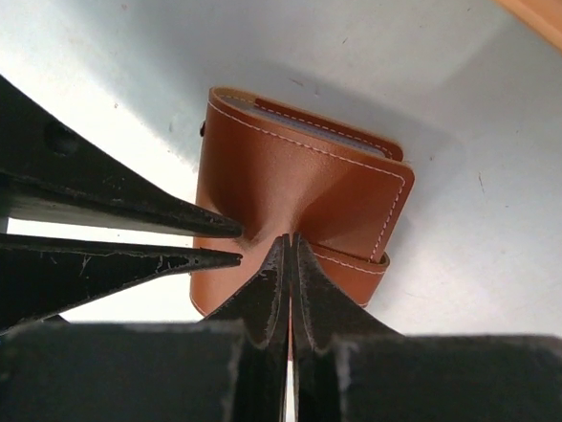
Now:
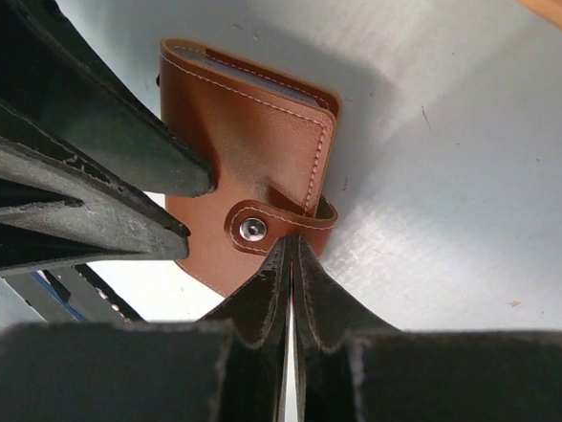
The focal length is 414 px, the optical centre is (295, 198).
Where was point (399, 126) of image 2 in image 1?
[453, 188]
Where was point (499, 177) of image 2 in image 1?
[538, 235]
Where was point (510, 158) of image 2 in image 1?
[551, 220]
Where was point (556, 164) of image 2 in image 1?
out of view
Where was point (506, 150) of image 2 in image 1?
[548, 213]
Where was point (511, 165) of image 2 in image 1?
[551, 225]
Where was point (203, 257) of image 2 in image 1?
hidden
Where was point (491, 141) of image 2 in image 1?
[537, 205]
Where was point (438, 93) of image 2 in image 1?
[496, 162]
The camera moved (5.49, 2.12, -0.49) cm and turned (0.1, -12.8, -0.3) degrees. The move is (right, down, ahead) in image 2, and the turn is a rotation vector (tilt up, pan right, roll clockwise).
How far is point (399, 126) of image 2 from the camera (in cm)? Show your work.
Same point in image 1: (453, 188)
Lens distortion: small
With the camera's turn undone = (453, 188) rotated by (-0.1, 12.8, 0.3) degrees = (571, 189)
Parallax in x = 571 - 399 = 172 px
Pixels from centre = 571 - 295 = 276 px
Depth = (focal length * move right - pixels from centre * move ahead) / parallax = (414 * 5.49 - 276 * (-0.49)) / 172 = (2272.86 - (-135.24)) / 172 = 2408.1 / 172 = 14.0 cm
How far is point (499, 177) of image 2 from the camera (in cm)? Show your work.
Same point in image 1: (538, 235)
Lens distortion: small
With the camera's turn undone = (538, 235) rotated by (-0.1, 12.8, 0.3) degrees = (684, 244)
Parallax in x = 684 - 499 = 185 px
Pixels from centre = 684 - 295 = 389 px
Depth = (focal length * move right - pixels from centre * move ahead) / parallax = (414 * 5.49 - 389 * (-0.49)) / 185 = (2272.86 - (-190.61)) / 185 = 2463.47 / 185 = 13.3 cm
